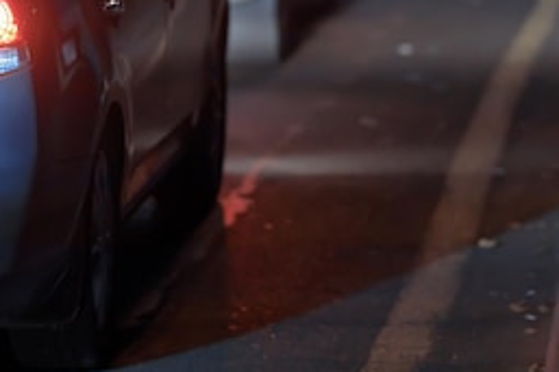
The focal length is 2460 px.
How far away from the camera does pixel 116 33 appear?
23.4 ft

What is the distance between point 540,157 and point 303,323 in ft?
10.7

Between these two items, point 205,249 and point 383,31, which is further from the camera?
point 383,31

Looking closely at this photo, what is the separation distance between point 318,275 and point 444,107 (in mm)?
3770

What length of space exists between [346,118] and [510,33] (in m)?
3.41

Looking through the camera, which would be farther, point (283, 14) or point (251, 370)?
point (283, 14)

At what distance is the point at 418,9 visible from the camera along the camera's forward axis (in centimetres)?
1620

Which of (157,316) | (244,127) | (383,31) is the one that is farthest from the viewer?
(383,31)

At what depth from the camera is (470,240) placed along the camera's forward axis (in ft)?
29.7

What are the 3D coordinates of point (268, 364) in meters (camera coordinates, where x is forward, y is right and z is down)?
(7.23, -0.03, 0.52)

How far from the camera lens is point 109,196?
7161mm

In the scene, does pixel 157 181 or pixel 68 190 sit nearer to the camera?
pixel 68 190

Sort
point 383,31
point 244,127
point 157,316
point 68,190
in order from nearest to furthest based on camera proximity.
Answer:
point 68,190 → point 157,316 → point 244,127 → point 383,31

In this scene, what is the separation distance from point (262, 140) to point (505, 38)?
12.8ft

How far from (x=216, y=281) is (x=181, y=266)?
27cm

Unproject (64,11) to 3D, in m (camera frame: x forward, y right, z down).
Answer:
(6.62, -0.58, -0.47)

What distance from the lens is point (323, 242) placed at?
8.96 metres

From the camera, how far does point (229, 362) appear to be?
7.25 metres

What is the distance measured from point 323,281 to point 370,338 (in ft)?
2.65

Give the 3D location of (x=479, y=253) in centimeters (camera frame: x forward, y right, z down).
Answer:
(883, 72, 24)

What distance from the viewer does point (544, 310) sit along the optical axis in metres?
7.94

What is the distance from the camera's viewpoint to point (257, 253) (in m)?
8.76

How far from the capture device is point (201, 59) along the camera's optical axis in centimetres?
865
